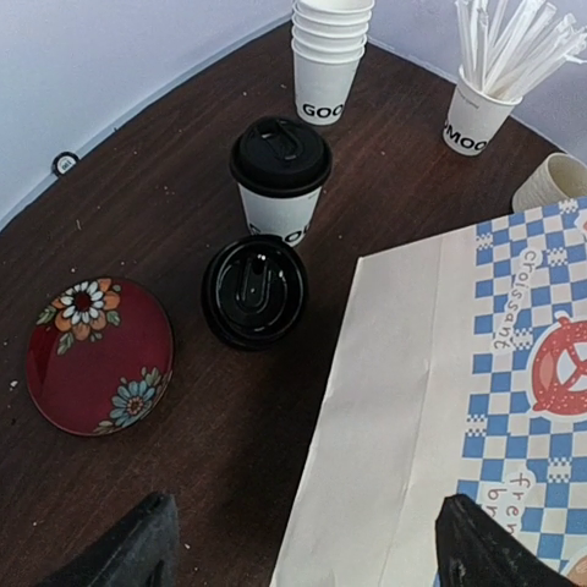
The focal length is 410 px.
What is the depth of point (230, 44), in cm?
60.7
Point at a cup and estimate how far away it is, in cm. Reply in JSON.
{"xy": [477, 115], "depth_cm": 44.9}
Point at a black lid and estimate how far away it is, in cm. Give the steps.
Position in the image: (253, 287)
Edges: (254, 236), (254, 349)
Apparent span = 349 - 236 = 113 px
Actual span ~ 9.3 cm
Depth = focal length * actual span / apparent span = 410 * 9.3 / 113 = 33.7 cm
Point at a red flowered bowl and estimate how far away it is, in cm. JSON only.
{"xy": [102, 341], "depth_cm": 36.5}
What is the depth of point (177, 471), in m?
0.330
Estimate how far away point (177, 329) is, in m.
0.385
